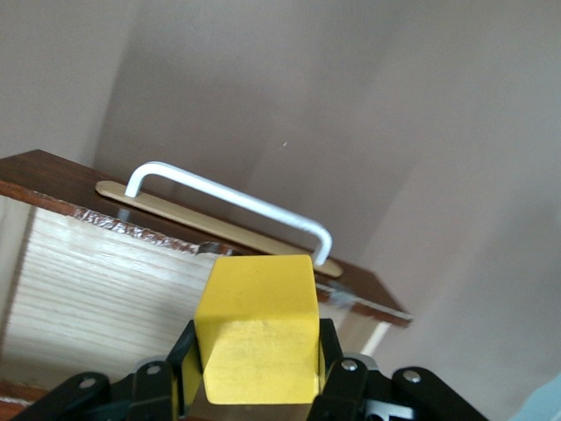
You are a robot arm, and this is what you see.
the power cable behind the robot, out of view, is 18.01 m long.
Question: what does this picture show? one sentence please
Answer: a black gripper has a yellow block between its fingers, in front of a wooden piece with a white handle on it.

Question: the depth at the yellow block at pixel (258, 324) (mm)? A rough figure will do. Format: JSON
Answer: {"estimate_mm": 131}

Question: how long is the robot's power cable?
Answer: the power cable is 18.01 m long.

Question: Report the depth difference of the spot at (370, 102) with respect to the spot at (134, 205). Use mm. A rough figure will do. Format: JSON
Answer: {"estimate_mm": 144}

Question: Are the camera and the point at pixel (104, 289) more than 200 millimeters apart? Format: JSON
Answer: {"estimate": true}

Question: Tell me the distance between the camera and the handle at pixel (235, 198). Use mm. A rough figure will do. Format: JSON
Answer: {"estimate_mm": 255}

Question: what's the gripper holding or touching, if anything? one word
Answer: block

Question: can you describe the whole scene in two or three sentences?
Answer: a yellow block sits between the black fingers of a gripper at the bottom of the view. behind it is a tilted wooden structure with a dark brown top, a pale wood-grain panel and a white handle mounted on a light tan strip. the background is a plain greyish surface, with a bit of something light blue in the bottom right corner.

